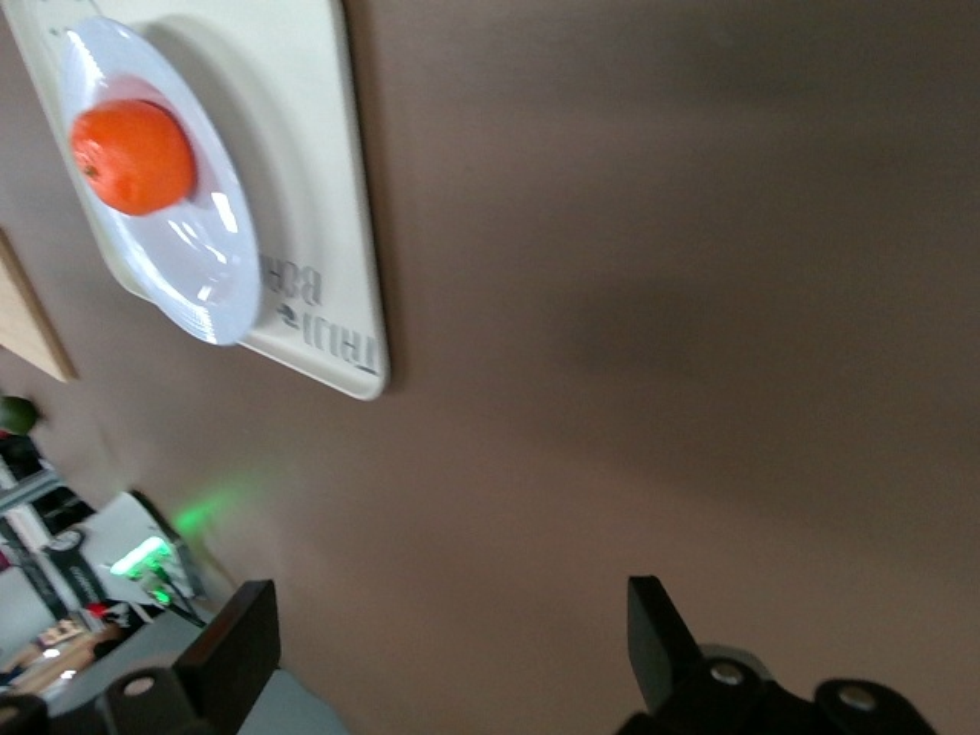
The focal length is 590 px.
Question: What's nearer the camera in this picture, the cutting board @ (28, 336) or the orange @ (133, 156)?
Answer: Should be the orange.

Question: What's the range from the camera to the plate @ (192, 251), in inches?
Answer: Its depth is about 18.8 inches.

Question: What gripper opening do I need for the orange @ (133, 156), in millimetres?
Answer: About 67 millimetres, judging by the image.

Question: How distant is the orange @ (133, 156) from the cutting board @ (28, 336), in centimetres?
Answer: roughly 71.2 centimetres

